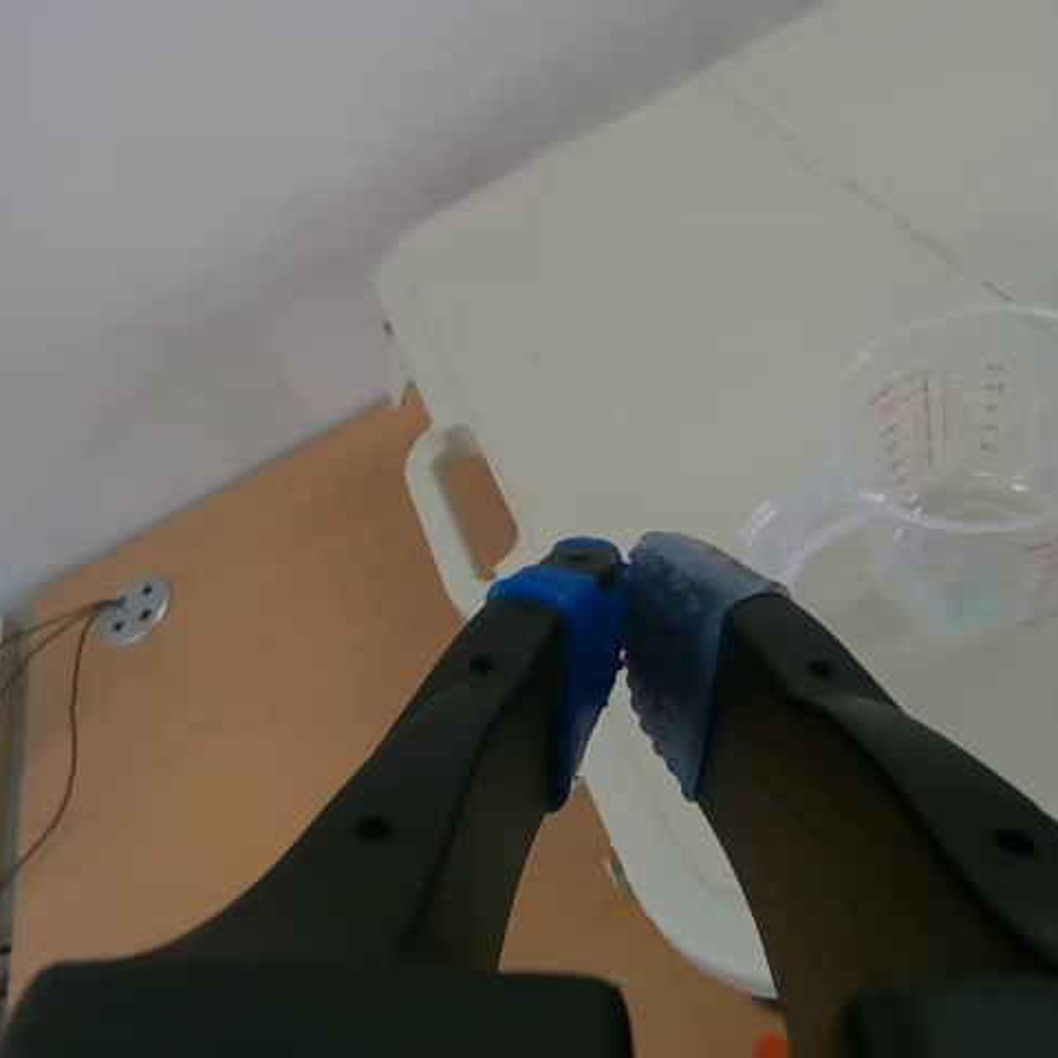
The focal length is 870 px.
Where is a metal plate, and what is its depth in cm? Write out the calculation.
Pixel: (126, 622)
Opposite edges: (106, 639), (165, 580)
Size in the image = √((165 - 106)² + (639 - 580)²) = 83 px
Physical size ≈ 7.4 cm
Depth = focal length × physical size / size in the image = 870 × 7.4 / 83 = 77.6 cm
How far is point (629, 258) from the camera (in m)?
0.513
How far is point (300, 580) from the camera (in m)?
0.749
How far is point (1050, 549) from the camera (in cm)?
26.5
